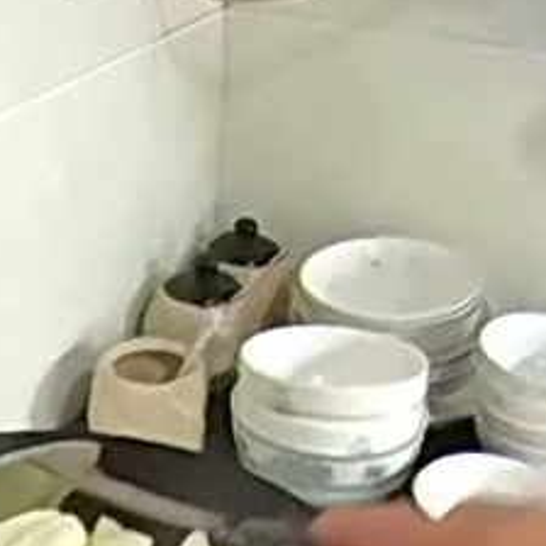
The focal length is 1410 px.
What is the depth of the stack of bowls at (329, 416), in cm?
109.0
